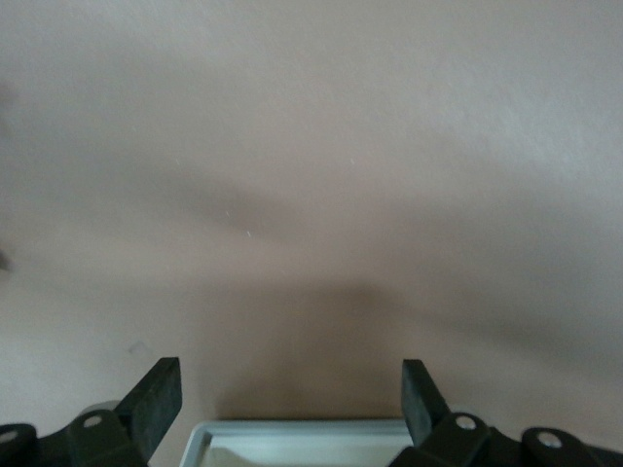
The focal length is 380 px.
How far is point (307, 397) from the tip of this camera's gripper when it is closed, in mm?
256

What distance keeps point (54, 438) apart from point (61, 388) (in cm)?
37.4

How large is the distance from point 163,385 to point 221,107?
9.06 inches

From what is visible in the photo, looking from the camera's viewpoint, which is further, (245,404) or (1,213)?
(245,404)

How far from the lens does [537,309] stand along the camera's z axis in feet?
1.159

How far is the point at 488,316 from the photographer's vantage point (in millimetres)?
357

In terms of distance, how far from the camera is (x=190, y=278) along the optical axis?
1.159 feet

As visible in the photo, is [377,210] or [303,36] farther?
[377,210]

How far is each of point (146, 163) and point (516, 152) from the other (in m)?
0.307

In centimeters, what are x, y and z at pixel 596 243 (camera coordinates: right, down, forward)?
(24.8, 0.5, 32.9)

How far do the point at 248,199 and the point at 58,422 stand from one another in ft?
1.132

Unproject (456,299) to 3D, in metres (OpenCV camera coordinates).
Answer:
(0.132, 0.058, 0.352)

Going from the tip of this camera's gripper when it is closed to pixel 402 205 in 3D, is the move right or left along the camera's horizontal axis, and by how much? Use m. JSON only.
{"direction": "right", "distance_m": 0.085}

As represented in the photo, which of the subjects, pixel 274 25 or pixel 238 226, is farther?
pixel 238 226

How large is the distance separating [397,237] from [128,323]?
0.274 metres

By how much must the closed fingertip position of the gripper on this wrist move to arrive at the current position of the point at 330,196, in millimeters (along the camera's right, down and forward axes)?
(24, -98, 158)

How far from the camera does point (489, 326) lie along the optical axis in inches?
14.21

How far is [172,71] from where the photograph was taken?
0.961 feet

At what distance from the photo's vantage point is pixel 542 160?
1.004ft

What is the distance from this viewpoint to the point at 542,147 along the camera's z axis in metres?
0.303

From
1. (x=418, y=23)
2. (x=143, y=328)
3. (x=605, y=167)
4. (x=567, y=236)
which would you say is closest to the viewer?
(x=418, y=23)

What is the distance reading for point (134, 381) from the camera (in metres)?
0.396

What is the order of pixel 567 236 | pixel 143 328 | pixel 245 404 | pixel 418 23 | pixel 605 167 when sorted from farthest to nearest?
pixel 245 404 → pixel 143 328 → pixel 567 236 → pixel 605 167 → pixel 418 23

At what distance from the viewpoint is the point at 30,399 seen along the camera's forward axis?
1.342 feet

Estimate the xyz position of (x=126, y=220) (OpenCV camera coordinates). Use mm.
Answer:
(-169, -15, 336)

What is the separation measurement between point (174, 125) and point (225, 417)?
307 millimetres

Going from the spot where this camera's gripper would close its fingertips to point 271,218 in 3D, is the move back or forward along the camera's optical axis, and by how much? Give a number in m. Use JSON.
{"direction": "forward", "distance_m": 0.166}
